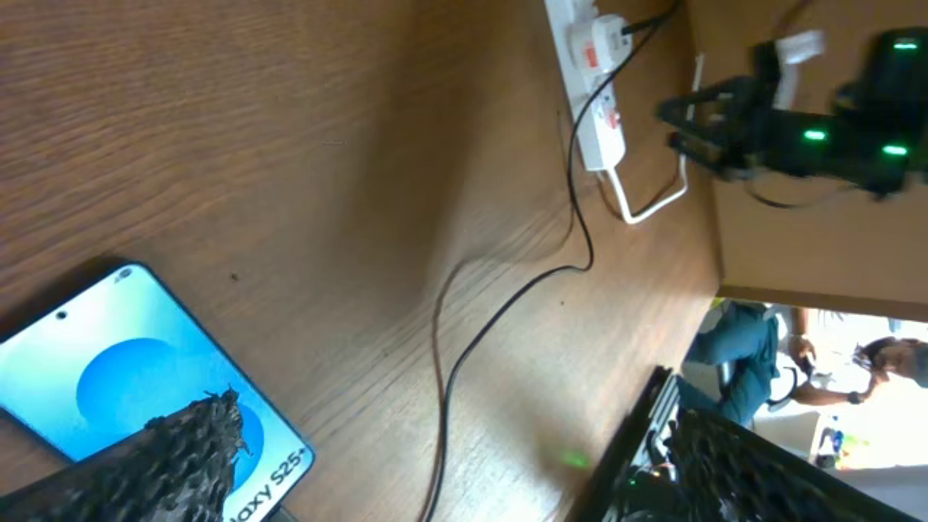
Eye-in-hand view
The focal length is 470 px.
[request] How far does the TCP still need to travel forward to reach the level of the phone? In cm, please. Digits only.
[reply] 9.8
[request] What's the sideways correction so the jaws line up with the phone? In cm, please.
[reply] 16.0 left
